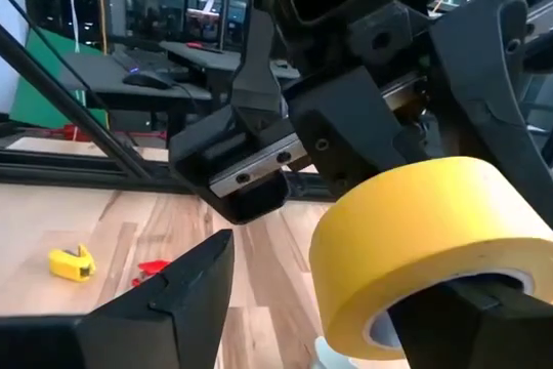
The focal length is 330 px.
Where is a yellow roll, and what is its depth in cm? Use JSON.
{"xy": [435, 223], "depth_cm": 6.7}
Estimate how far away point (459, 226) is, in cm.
6.5
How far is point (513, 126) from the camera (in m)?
0.093
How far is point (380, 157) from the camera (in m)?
0.104
